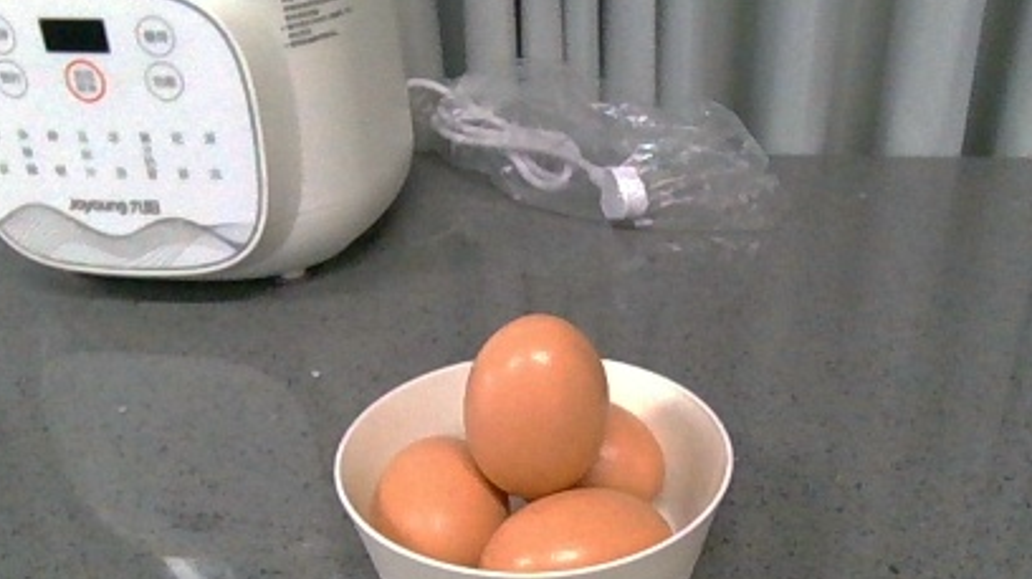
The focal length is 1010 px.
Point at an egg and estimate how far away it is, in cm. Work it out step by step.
Position in the image: (534, 390)
Edges: (536, 314), (536, 496)
Span in the image = 496 − 314 = 182 px
Actual span ≈ 5.2 cm
Depth = focal length × actual span ÷ span in the image = 1010 × 5.2 ÷ 182 = 28.9 cm
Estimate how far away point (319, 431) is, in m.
0.403
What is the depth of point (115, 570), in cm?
33.0
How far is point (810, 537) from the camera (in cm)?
34.2
